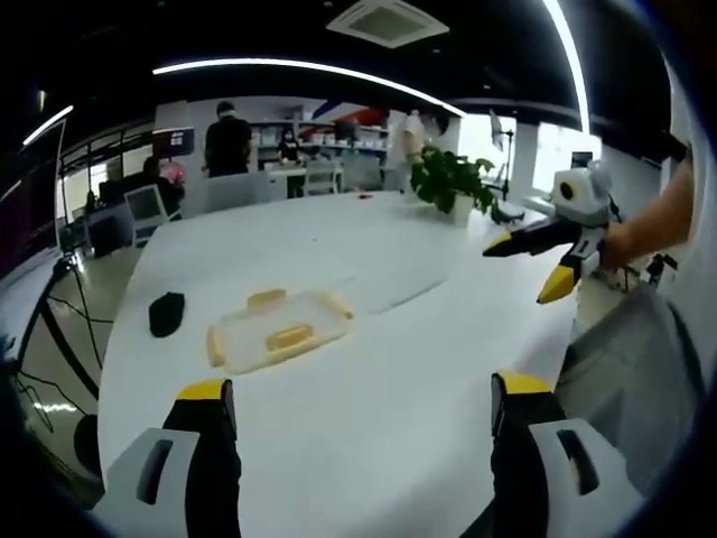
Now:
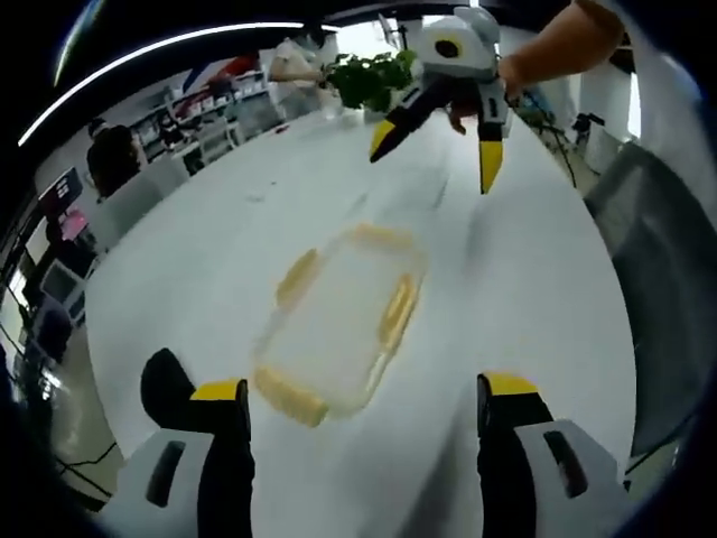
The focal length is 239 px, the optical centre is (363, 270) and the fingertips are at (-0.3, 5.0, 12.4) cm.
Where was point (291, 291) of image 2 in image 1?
[260, 305]
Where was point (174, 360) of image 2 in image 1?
[182, 302]
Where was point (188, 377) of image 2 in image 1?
[183, 312]
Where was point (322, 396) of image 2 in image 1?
[226, 356]
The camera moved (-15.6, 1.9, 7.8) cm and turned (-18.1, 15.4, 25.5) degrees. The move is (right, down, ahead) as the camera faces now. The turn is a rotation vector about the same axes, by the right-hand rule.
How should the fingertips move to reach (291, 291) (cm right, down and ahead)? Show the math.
In image 1: (260, 305)
Lens distortion: too large to triangulate
Estimated depth ~ 20.9 cm
Right of the camera ~ -6.5 cm
Down from the camera ~ 2.0 cm
From the fingertips = (right, down, depth) - fingertips = (-6.5, 2.0, 20.9) - (-0.3, 5.0, 12.4) = (-6.2, -3.0, 8.5) cm
Between the fingers? no
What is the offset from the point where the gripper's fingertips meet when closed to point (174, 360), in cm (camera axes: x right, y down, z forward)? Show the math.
In image 1: (182, 302)
Lens distortion: too large to triangulate
Estimated depth ~ 17.1 cm
Right of the camera ~ -19.3 cm
Down from the camera ~ 9.1 cm
From the fingertips = (right, down, depth) - fingertips = (-19.3, 9.1, 17.1) - (-0.3, 5.0, 12.4) = (-19.0, 4.1, 4.7) cm
Between the fingers? no
